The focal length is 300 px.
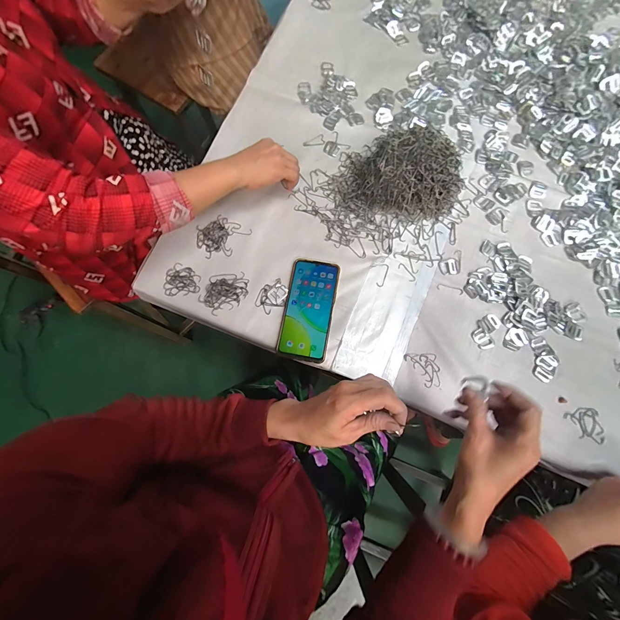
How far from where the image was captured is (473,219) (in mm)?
529

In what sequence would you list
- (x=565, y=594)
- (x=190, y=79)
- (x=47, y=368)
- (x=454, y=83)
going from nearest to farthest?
1. (x=565, y=594)
2. (x=454, y=83)
3. (x=190, y=79)
4. (x=47, y=368)

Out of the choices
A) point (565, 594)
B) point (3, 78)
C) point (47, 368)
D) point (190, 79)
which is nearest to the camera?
point (3, 78)

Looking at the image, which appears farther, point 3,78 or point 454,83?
point 454,83

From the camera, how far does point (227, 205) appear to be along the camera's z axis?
0.540 m

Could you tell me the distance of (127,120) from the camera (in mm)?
544

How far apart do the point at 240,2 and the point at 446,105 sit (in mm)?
547

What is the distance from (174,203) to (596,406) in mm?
684

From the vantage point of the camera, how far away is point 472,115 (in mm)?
580

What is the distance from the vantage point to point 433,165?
0.460m

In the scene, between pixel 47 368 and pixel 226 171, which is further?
pixel 47 368

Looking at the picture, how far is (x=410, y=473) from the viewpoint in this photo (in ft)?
3.200

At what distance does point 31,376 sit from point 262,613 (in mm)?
1647

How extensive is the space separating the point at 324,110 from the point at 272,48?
0.203 metres

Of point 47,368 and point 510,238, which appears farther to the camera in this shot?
point 47,368

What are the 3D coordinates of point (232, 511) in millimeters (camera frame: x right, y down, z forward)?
(-74, 193, 284)

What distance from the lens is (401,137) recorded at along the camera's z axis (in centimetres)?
47.0

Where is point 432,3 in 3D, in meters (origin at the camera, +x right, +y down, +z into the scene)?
(0.268, -0.672, 0.651)

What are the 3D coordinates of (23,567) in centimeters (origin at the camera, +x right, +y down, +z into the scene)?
(-13.2, 11.9, 13.7)

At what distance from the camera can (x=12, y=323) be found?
1320 millimetres

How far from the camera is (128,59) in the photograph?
80.2 centimetres

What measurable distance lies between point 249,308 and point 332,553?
39.3 cm

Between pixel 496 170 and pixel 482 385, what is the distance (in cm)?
43.2
